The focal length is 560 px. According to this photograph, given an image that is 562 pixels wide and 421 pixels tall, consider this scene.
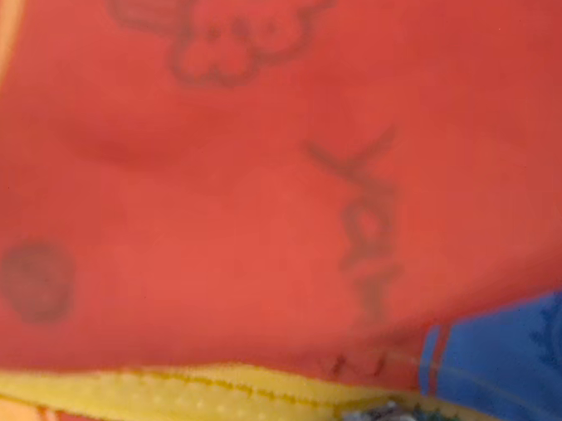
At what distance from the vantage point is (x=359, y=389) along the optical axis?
0.307ft

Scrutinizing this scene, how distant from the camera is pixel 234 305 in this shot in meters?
0.09

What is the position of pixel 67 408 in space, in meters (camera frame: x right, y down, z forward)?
(-0.037, 0.033, 0.115)

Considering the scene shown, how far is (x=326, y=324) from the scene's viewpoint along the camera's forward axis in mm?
91

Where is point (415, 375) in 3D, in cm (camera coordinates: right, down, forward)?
(2.2, 2.5, 9.0)

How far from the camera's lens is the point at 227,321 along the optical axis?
0.314 feet

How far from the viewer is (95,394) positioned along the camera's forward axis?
0.11 meters

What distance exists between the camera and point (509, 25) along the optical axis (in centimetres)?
7.1

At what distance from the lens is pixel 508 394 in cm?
8.5

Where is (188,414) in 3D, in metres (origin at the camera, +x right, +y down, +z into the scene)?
(-0.015, 0.033, 0.105)

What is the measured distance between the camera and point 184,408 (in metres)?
0.10

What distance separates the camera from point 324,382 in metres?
0.10
